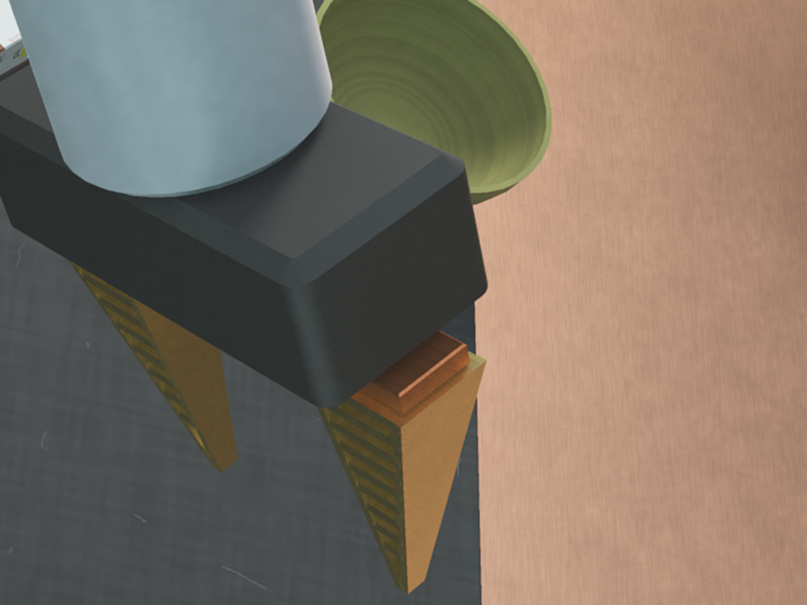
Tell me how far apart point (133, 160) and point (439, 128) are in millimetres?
566

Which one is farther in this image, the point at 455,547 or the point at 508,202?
the point at 508,202

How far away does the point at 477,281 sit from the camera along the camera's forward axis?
45.0 cm

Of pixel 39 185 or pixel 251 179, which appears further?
pixel 39 185

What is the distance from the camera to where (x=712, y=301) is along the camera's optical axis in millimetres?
1914

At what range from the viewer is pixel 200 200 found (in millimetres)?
436

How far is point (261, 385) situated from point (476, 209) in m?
0.985

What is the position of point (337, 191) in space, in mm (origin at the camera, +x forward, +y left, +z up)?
(429, 14, 24)

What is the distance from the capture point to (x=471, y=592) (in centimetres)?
86.2

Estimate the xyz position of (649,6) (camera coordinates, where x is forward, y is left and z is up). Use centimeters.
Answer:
(209.7, -25.6, 30.9)

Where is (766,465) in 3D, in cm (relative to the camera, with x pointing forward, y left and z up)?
(183.6, -33.1, -14.9)

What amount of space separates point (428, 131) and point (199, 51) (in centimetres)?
57.4

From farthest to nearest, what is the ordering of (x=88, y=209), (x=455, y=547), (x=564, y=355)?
1. (x=564, y=355)
2. (x=455, y=547)
3. (x=88, y=209)

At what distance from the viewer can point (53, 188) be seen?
0.475 m

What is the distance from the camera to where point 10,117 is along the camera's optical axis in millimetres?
479

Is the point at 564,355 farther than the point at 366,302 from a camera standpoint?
Yes

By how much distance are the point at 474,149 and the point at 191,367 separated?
1.517ft

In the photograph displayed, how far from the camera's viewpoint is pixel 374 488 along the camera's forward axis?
18.98 inches

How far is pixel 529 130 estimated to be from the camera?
0.968m

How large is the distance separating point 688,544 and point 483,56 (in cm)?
85.3

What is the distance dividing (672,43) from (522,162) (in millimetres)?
1168

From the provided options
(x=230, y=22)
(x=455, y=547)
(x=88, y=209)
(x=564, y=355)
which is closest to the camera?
(x=230, y=22)

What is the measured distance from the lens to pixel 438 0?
0.979 metres
